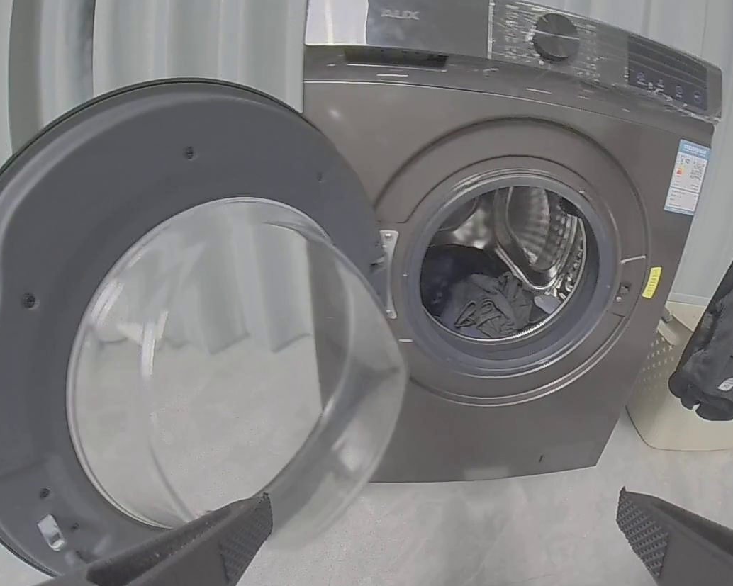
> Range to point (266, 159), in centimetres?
27.6 centimetres
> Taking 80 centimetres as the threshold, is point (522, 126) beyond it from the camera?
nope
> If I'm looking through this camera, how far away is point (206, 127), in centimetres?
22.7 centimetres
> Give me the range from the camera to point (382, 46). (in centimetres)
37.6 centimetres
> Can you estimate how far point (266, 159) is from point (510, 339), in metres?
0.520 metres
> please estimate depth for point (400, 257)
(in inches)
19.8 inches
